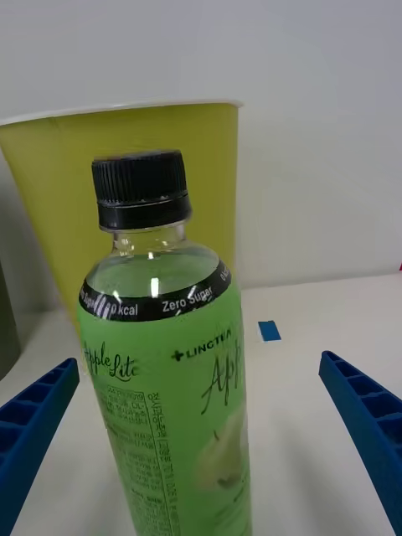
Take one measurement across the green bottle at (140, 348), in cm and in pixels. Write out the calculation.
Actual size ≈ 5.6 cm
Edge pixels: (84, 353), (242, 340)
Apparent size = √((242 − 84)² + (353 − 340)²) = 159 px
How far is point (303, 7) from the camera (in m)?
0.333
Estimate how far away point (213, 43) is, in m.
0.339
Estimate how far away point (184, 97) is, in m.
0.359
